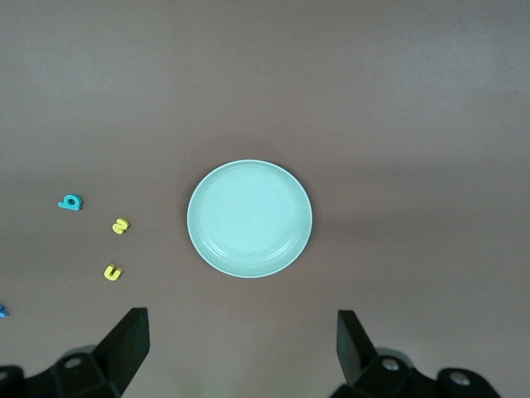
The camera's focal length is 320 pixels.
### Estimate the straight-line distance from the gripper tips to the blue plate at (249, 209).
A: 56.3 cm
B: 36.6 cm
B

